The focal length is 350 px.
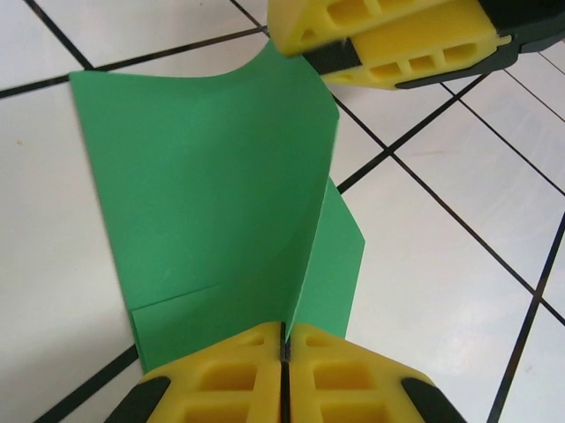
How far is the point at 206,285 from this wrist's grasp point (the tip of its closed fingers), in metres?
0.032

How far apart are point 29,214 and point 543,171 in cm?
28.3

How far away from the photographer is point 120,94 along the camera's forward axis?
138 mm

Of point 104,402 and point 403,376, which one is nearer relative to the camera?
point 403,376

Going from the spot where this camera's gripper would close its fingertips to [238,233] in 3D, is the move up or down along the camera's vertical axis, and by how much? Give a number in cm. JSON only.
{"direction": "up", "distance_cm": 2.7}

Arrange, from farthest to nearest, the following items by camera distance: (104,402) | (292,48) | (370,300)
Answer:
(370,300) > (292,48) > (104,402)

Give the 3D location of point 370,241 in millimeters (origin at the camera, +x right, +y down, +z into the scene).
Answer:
(38, 12, 147)

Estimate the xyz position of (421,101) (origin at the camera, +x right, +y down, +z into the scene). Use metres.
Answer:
(0.089, -0.071, 0.220)

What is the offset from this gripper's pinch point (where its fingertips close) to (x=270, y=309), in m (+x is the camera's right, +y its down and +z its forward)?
(-0.005, -0.003, 0.020)

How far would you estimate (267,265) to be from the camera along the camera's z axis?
0.121 m

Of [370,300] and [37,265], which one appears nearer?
[37,265]

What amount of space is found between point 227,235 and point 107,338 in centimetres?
4.7

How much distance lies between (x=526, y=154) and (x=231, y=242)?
223mm

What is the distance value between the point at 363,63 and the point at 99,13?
12.4 centimetres

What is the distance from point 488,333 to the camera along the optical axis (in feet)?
0.472

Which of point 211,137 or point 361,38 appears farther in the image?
point 211,137

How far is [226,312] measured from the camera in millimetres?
109

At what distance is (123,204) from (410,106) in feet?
0.574

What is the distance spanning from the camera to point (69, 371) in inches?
3.50

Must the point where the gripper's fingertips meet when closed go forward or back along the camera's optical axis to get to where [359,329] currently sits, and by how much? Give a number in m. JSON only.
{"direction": "forward", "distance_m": 0.030}

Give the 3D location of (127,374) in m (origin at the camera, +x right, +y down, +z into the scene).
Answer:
(-0.041, 0.043, 0.093)

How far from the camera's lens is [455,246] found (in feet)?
0.537

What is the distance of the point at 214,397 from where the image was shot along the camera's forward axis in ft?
0.192

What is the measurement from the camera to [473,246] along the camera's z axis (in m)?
0.168

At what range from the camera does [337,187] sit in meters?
0.156

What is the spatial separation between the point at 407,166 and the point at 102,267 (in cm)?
14.7

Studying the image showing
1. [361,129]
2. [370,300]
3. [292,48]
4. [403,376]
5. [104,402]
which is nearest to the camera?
[403,376]
